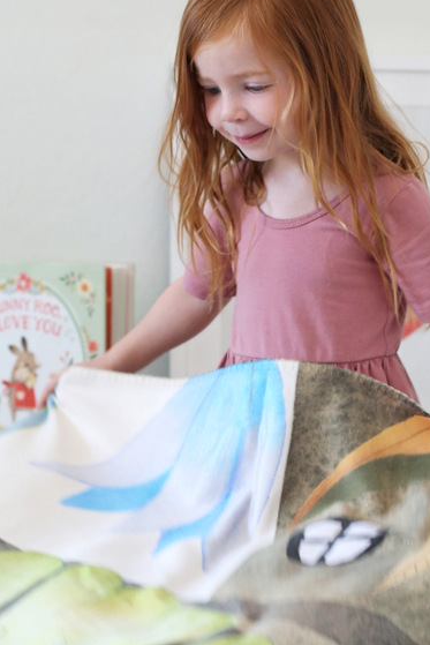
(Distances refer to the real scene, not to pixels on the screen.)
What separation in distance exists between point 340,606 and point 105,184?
1.10 m

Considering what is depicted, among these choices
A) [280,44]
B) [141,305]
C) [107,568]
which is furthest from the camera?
[141,305]

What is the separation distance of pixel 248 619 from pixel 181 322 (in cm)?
64

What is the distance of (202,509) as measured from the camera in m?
1.07

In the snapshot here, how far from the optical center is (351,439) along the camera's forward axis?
1.07m

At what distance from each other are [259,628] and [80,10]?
1234 mm

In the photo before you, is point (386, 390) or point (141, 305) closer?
point (386, 390)

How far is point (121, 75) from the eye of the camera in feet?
6.07

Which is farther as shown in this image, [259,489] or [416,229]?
[416,229]

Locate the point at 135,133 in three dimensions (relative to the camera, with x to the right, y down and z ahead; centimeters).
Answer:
(-13, -30, 185)

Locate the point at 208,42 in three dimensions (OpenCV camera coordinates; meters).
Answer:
(-0.01, -0.30, 1.24)

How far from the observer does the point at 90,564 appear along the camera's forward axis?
1.02 m

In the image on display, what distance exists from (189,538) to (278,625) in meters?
0.19

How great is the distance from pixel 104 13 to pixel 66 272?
1.39ft

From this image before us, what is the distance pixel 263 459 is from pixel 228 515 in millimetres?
60

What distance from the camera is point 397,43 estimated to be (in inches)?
72.9

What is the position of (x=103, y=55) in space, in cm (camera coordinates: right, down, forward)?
(-18, -42, 185)

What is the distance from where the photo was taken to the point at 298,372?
1.10 m

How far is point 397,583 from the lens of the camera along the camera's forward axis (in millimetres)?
926

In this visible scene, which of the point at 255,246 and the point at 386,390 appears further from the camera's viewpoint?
the point at 255,246

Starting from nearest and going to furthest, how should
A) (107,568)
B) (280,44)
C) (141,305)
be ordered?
(107,568) < (280,44) < (141,305)

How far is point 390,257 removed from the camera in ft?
4.20

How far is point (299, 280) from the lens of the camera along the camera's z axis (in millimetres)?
1303
